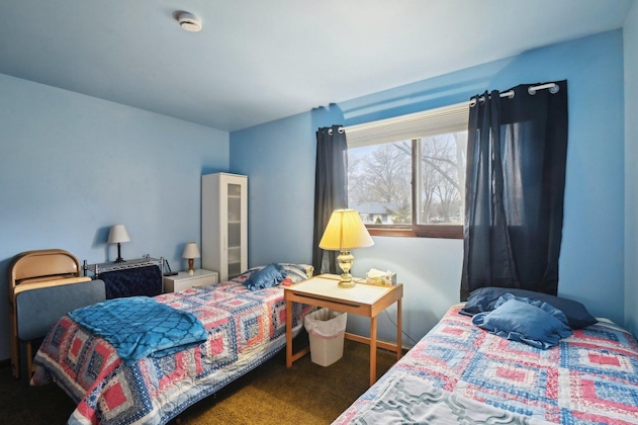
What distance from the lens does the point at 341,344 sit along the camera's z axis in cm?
269

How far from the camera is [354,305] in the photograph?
7.20ft

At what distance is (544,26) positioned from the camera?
6.27 feet

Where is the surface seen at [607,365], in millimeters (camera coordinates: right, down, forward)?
(1318, 701, 1390)

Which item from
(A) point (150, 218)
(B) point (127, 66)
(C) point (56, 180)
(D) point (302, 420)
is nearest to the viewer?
(D) point (302, 420)

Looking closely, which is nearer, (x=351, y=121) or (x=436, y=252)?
(x=436, y=252)

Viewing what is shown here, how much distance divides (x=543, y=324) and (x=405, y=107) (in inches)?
78.1

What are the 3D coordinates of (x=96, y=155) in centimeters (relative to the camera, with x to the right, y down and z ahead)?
(-222, -57, 301)

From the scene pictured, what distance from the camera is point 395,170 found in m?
2.96

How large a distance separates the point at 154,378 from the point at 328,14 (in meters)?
2.28

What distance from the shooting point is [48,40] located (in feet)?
6.59

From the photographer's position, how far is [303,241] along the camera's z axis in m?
3.51

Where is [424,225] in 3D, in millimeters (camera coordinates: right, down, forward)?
(945, 113, 2725)

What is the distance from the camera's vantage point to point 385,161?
3.02m

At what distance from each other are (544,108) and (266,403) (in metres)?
2.80

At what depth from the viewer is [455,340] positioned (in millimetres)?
1711

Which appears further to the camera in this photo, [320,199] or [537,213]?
[320,199]

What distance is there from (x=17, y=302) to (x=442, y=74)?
3.76m

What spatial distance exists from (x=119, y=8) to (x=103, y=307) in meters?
1.93

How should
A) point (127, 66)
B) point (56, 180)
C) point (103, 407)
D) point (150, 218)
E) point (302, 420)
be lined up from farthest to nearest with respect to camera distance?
point (150, 218)
point (56, 180)
point (127, 66)
point (302, 420)
point (103, 407)

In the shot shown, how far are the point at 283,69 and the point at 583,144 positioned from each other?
2218mm

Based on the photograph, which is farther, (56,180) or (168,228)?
(168,228)

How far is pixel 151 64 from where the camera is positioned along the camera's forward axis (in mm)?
2320
